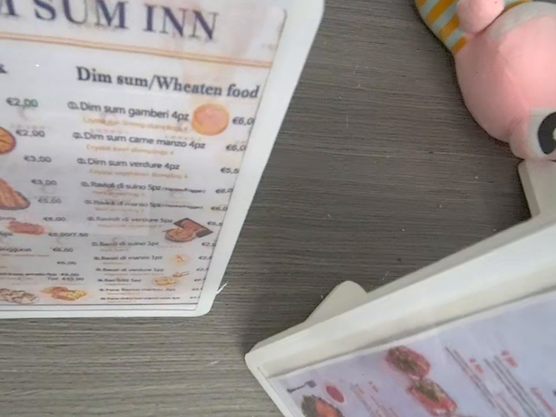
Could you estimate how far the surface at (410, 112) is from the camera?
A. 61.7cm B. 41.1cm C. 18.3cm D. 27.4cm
B.

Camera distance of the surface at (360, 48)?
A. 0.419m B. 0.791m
A.

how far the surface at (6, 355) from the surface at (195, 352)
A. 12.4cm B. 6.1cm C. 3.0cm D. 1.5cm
A.

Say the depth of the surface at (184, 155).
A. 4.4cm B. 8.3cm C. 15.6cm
C.

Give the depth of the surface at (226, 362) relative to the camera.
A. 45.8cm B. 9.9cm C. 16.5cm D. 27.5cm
D.

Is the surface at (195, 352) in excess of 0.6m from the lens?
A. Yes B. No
B.

